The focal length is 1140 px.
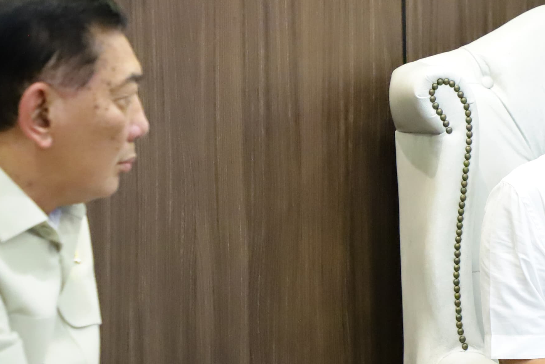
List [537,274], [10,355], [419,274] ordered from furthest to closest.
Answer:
[419,274]
[537,274]
[10,355]

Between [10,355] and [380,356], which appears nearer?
[10,355]

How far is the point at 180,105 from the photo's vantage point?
233 cm

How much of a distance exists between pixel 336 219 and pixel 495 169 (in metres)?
0.41

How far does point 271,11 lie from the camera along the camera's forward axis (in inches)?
95.3

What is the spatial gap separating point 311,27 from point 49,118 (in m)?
1.23

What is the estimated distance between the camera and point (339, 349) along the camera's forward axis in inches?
101

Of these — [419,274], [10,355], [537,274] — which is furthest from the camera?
[419,274]

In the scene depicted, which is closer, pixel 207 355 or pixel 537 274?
pixel 537 274

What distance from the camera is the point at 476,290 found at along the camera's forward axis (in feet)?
7.39

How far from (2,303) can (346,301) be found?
136 cm

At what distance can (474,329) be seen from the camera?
2243 mm

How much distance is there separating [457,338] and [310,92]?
628mm

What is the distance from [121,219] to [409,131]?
1.98ft

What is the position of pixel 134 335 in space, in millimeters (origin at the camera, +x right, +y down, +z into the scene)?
(-271, 305, 2313)

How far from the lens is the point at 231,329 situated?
242 cm

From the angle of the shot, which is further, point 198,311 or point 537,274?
point 198,311

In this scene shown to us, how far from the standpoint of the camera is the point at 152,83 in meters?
2.29

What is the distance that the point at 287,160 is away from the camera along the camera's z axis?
8.09ft

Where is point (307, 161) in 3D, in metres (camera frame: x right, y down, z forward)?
(0.08, -0.04, 2.49)

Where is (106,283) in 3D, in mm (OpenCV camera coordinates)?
(-319, 197, 2276)

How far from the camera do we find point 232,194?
7.89 ft

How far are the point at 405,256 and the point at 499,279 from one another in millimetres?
450
